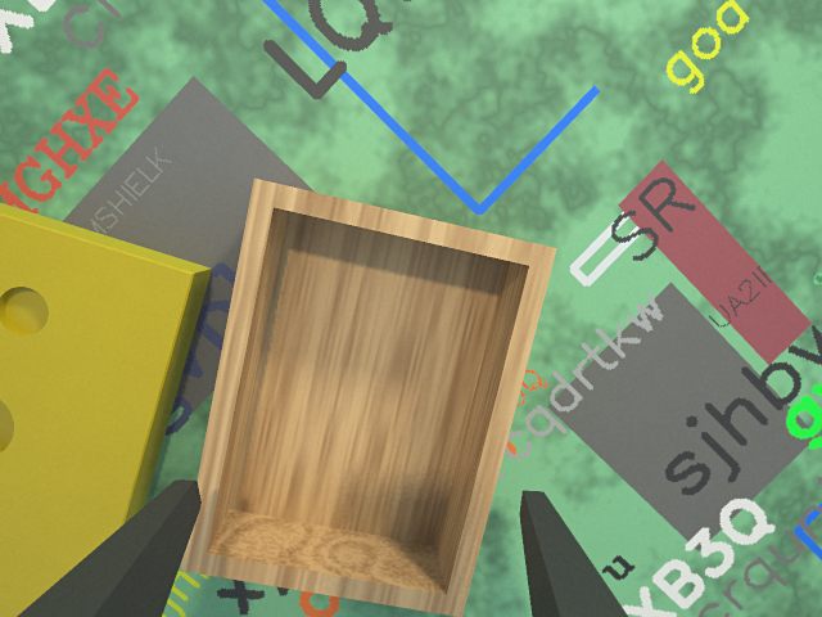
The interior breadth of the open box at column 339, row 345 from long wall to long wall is 3 inches.
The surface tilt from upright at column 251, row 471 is 90°.
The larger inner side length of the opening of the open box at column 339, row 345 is 4 inches.
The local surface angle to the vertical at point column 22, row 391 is 90°.
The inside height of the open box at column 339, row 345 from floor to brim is 1 inch.
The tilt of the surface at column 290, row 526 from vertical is 1°.
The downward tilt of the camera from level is 81°.
